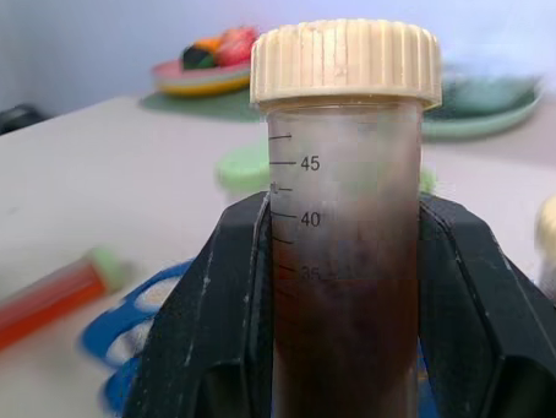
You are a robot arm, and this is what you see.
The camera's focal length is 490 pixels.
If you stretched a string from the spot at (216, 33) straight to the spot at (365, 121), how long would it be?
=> 32.8 in
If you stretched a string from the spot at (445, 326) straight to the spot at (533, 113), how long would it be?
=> 20.7 in
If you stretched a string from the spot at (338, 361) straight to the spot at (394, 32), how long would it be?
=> 2.1 in
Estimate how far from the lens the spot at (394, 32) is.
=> 2.8 in
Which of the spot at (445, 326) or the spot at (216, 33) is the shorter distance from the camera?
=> the spot at (445, 326)
